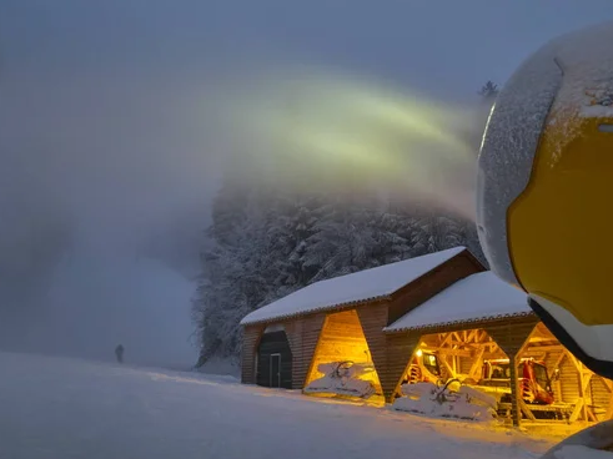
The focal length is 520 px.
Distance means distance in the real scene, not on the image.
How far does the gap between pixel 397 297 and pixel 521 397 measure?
502 centimetres

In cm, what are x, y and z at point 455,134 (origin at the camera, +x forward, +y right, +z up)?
(1914, 542, 348)

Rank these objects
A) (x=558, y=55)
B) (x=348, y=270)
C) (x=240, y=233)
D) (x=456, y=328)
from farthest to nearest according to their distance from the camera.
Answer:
(x=240, y=233) → (x=348, y=270) → (x=456, y=328) → (x=558, y=55)

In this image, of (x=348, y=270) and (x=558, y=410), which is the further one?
(x=348, y=270)

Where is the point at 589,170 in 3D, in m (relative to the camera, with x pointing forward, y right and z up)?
(2.46, 1.33, 0.28)

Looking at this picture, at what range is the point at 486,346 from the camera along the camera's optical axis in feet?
61.9

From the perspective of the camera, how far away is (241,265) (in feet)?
140

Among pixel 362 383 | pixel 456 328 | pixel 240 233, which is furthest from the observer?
pixel 240 233

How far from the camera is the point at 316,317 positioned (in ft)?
68.3

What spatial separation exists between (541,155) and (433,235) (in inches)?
1385

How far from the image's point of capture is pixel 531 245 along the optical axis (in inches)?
108

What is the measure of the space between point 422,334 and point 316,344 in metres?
5.37

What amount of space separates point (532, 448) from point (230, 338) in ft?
112

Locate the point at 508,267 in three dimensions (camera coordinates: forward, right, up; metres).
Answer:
(2.91, 1.12, -0.21)

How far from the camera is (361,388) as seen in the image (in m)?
18.8

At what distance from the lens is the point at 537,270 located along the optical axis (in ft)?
8.99

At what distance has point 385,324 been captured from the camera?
1797 centimetres

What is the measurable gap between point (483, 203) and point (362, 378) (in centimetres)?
1774

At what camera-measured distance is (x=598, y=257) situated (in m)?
2.48

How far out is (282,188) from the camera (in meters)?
44.0

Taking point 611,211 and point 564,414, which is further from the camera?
point 564,414

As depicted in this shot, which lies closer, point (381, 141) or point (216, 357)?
point (381, 141)

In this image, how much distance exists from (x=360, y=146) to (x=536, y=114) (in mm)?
20946
